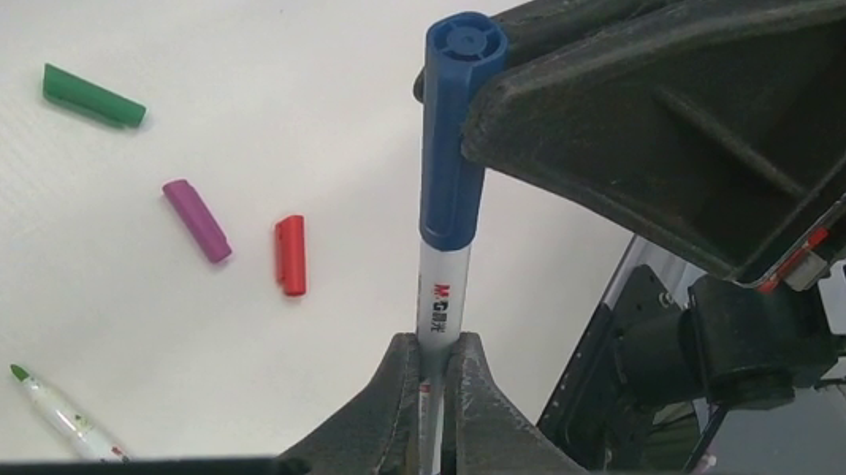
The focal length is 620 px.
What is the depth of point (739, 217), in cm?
13.6
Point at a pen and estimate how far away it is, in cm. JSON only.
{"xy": [62, 415], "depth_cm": 22.6}
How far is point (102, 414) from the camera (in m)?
0.239
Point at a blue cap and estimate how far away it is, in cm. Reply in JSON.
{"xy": [468, 46], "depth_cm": 9.4}
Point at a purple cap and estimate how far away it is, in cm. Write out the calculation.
Position in the image: (178, 190)
Endpoints: (173, 181), (224, 259)
Size in the image = √((224 − 173)² + (259 − 181)²) = 93 px
Real size ≈ 4.3 cm
Distance = focal length × real size ÷ size in the image = 620 × 4.3 ÷ 93 = 28.7 cm
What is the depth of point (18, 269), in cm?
23.7
